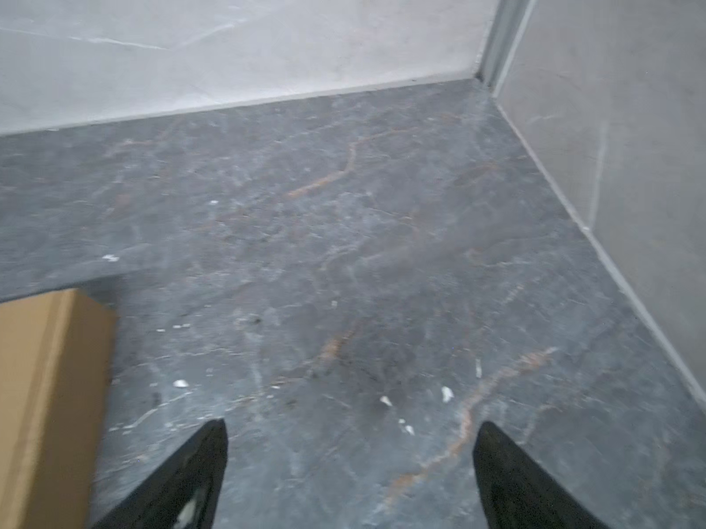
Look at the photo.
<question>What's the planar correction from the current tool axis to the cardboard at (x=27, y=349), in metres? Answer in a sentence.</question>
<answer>Go 0.217 m to the left and 0.049 m down.</answer>
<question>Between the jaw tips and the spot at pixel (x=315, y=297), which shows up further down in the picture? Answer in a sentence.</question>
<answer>The jaw tips are further down in the picture.</answer>
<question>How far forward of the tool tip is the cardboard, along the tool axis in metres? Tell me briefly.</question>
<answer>The cardboard: 0.095 m.</answer>
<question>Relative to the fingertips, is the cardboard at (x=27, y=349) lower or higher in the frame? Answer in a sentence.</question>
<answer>The cardboard at (x=27, y=349) is higher in the frame.</answer>
